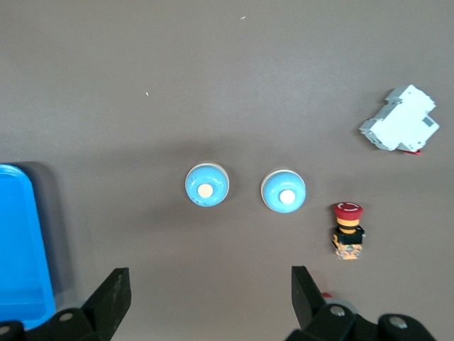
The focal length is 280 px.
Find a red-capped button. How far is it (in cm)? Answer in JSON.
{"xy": [347, 211], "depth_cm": 37.9}
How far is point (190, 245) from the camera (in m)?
0.43
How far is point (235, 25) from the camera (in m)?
0.37
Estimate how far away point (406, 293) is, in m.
0.43
